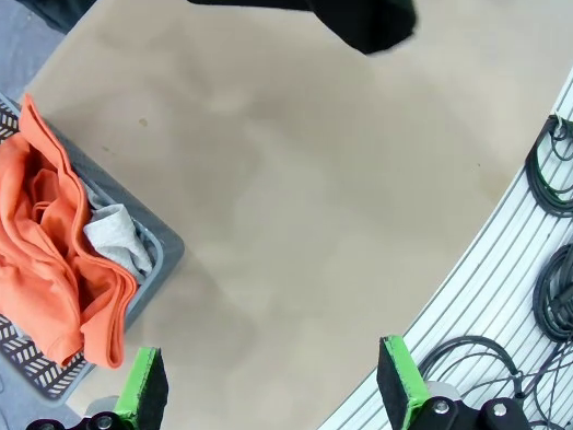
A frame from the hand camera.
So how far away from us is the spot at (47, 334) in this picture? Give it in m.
It's 0.300 meters away.
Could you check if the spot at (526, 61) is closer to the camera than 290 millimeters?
No
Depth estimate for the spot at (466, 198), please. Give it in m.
0.460 meters from the camera.
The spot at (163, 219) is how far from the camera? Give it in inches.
Close to 17.8 inches.
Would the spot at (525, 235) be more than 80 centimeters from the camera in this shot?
No
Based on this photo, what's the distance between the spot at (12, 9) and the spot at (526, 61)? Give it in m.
Just about 1.971 meters.
